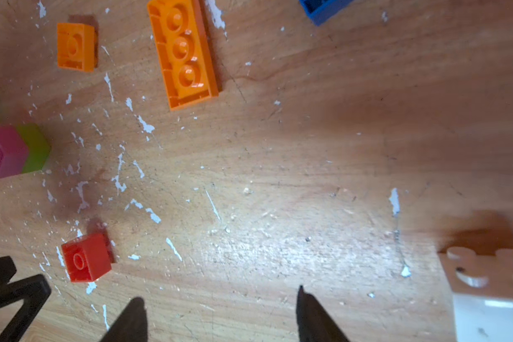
Input: Next: the small red lego brick at [86, 252] or the smooth small lime brick at [33, 138], which is closer to the camera?
Options: the smooth small lime brick | the small red lego brick
Output: the small red lego brick
Input: Let's figure out how wide the small red lego brick at [86, 252] is.
Options: 3.8cm | 5.5cm
Output: 3.8cm
